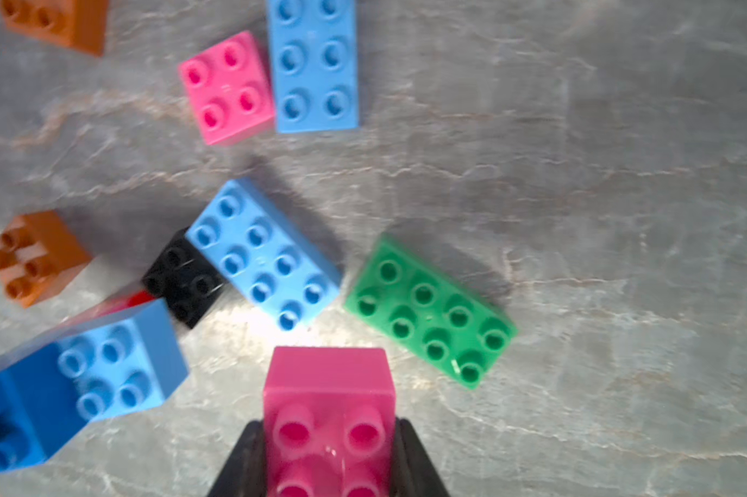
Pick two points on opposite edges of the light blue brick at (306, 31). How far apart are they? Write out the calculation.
Real size ≈ 3.3 cm
Edges: (269, 33), (355, 29)
Size in the image = √((355 - 269)² + (33 - 29)²) = 86 px
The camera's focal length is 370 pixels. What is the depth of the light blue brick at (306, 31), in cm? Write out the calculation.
Distance = focal length × real size / size in the image = 370 × 3.3 / 86 = 14.2 cm
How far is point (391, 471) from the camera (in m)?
0.087
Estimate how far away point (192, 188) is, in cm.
17.4
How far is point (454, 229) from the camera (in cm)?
15.9
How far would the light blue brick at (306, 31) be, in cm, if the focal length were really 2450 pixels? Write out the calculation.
Distance = focal length × real size / size in the image = 2450 × 3.3 / 86 = 94.0 cm
